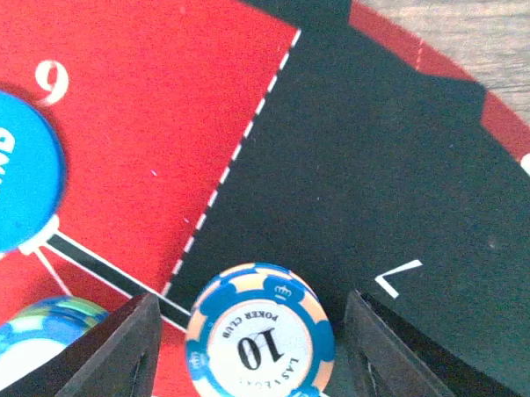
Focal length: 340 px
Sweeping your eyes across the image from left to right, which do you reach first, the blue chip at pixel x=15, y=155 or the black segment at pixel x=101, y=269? the blue chip
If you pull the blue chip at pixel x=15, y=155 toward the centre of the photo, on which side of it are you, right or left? right
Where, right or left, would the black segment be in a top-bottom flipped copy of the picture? left
